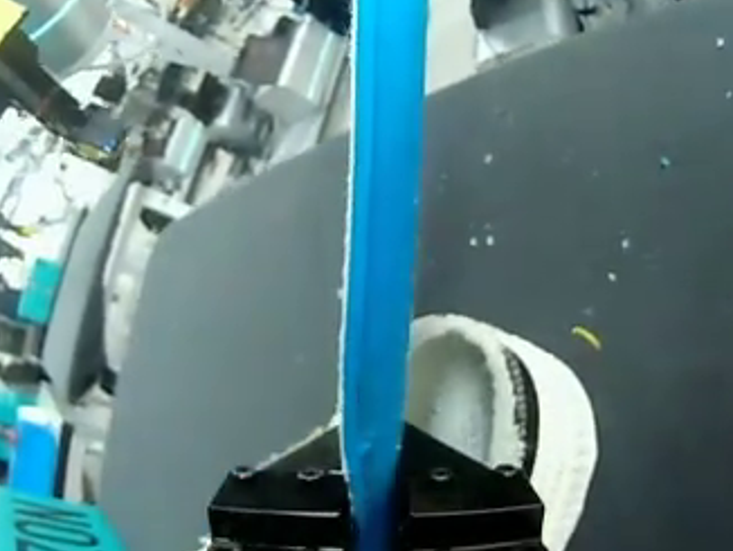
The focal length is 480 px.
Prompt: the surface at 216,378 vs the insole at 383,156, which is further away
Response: the surface at 216,378

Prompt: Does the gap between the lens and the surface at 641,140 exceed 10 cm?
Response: yes

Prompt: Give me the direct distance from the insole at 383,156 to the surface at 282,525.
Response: 6.2 cm

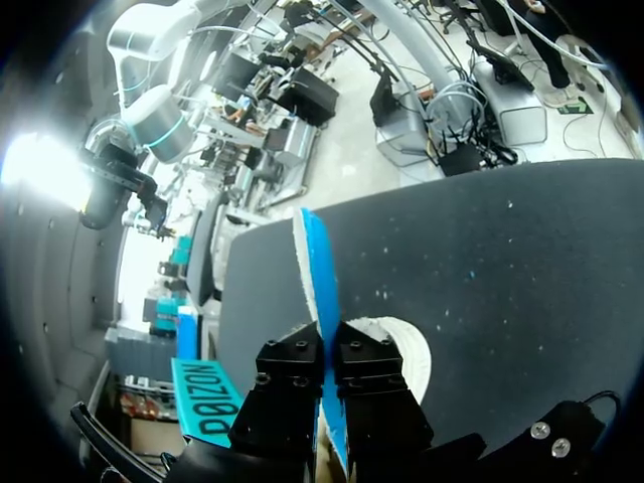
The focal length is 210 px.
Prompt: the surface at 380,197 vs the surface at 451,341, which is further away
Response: the surface at 380,197

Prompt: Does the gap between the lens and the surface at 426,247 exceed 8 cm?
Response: yes

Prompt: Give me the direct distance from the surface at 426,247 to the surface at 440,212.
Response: 3.4 cm

